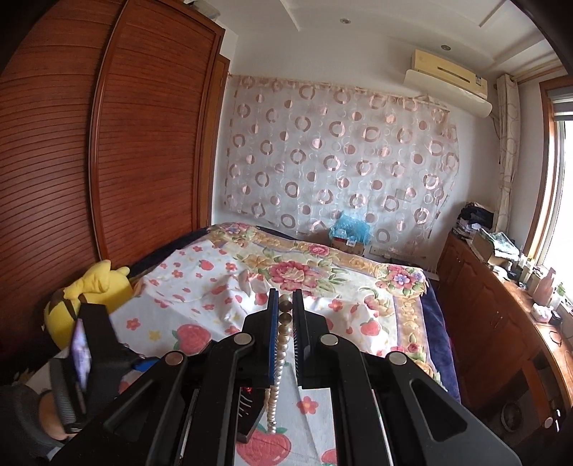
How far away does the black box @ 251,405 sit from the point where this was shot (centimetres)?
25.7 cm

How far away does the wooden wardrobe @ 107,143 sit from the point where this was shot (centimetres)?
60.2 cm

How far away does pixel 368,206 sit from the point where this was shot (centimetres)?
194.2 cm

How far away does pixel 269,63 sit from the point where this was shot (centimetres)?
168.6 cm

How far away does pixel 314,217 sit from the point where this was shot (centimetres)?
212.1 cm

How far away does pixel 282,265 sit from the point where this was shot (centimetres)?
123.7 cm

